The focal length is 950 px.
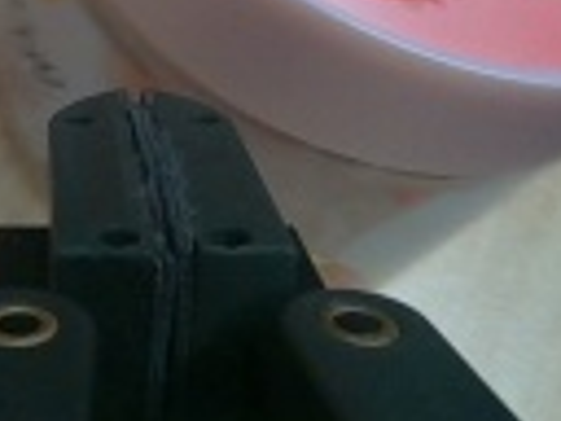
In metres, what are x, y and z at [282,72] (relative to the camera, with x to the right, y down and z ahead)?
(0.000, -0.015, 0.108)

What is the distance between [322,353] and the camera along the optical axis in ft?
0.240

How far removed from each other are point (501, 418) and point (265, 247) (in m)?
0.022

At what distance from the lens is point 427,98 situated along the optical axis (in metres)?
0.114

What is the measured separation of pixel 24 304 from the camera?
0.243ft

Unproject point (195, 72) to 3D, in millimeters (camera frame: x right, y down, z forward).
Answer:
(-9, -15, 101)

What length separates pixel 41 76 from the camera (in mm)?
140

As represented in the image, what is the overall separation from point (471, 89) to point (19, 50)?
6.8cm

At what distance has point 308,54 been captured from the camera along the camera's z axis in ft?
0.364

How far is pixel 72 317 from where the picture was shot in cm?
7.3

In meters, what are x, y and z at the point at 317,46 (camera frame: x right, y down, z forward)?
(0.004, -0.018, 0.110)

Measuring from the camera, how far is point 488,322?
7.14 inches

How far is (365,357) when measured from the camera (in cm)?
7.3

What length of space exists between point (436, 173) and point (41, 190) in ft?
0.213

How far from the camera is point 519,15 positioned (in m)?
0.120
